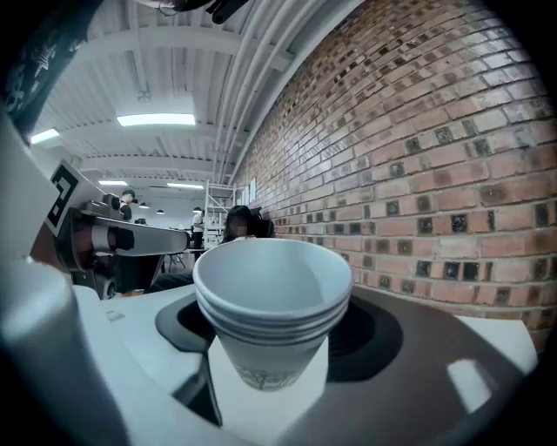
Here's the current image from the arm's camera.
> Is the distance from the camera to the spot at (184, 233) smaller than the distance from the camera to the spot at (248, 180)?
yes
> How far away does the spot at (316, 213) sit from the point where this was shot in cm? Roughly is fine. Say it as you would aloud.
sixty-three centimetres
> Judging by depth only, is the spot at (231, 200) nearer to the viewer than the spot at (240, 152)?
no
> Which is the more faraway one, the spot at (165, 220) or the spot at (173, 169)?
the spot at (165, 220)
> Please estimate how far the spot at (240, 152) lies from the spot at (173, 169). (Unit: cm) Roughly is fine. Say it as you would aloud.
one hundred ninety-two centimetres
